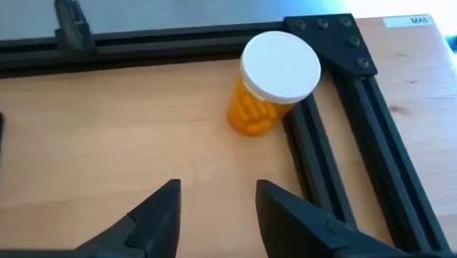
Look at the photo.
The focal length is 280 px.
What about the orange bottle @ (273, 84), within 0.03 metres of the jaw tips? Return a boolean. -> False
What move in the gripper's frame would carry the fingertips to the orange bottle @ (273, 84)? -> 0.033 metres to the right, 0.032 metres up, 0.056 metres forward
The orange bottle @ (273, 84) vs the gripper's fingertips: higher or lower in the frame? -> Higher
